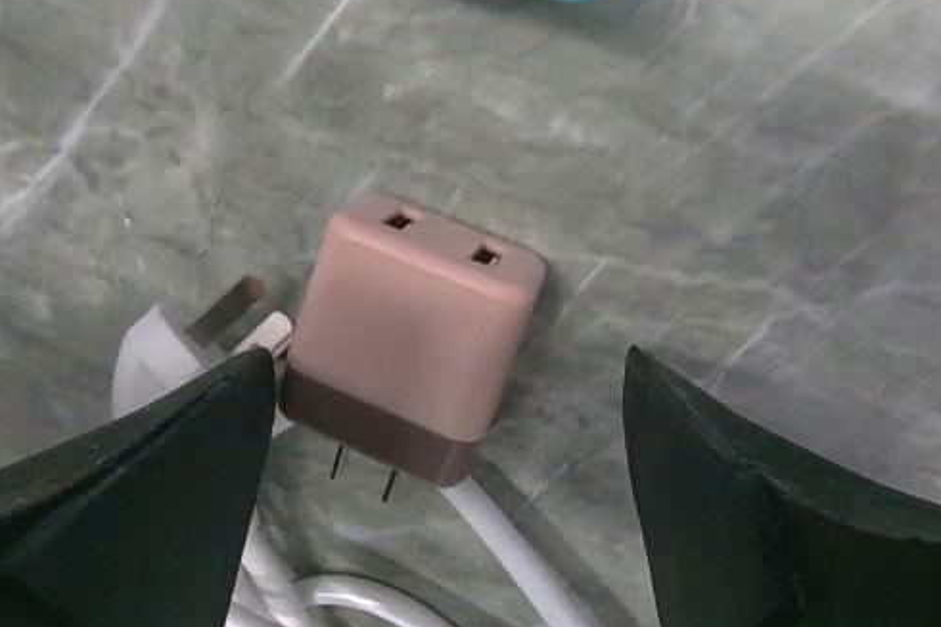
Can I get the width of the brownish-pink adapter located at (414,313), in metres?
Answer:
0.039 meters
Say the depth of the brownish-pink adapter located at (414,313). [metres]
Answer:
0.135 meters
